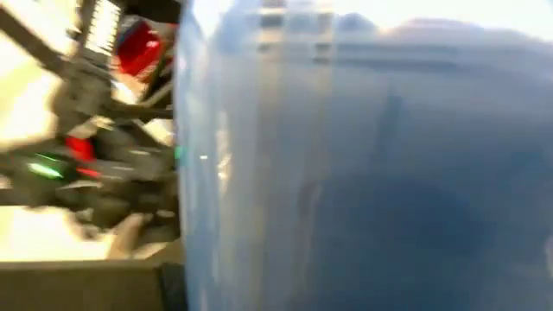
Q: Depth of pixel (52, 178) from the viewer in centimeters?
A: In camera coordinates, pixel (52, 178) has a depth of 28.1 centimeters.
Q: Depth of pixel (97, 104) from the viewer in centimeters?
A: In camera coordinates, pixel (97, 104) has a depth of 32.5 centimeters.
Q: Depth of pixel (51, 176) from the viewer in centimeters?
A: In camera coordinates, pixel (51, 176) has a depth of 28.1 centimeters.
